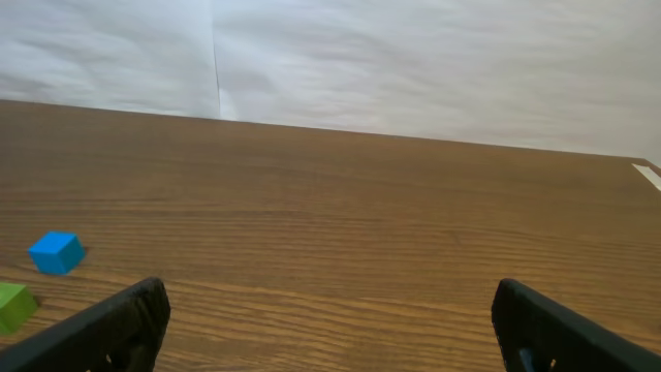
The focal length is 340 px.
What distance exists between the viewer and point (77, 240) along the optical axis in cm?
31.7

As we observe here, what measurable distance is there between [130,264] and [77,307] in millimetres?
55

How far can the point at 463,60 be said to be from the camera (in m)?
0.544

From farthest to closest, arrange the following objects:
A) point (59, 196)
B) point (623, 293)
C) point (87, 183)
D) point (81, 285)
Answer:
point (87, 183)
point (59, 196)
point (623, 293)
point (81, 285)

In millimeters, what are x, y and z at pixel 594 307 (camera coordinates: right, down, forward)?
(254, 113, 321)

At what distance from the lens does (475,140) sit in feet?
2.023

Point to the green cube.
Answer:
(12, 306)

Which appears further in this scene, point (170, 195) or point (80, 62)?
point (80, 62)

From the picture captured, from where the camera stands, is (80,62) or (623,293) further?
(80,62)

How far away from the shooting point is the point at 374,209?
1.410 feet

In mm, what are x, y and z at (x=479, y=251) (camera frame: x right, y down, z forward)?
(168, 69, 376)

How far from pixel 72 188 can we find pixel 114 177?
0.047m

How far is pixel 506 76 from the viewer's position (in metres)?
0.552

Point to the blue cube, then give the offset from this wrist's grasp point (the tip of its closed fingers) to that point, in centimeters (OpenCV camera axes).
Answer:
(55, 253), offset (-24.2, 2.6, 19.6)

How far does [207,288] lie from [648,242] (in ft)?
1.691

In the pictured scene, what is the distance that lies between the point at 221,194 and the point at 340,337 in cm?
24.3

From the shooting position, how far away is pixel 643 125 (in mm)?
580

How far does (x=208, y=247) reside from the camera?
352 mm

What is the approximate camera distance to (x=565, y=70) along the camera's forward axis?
54.0 cm
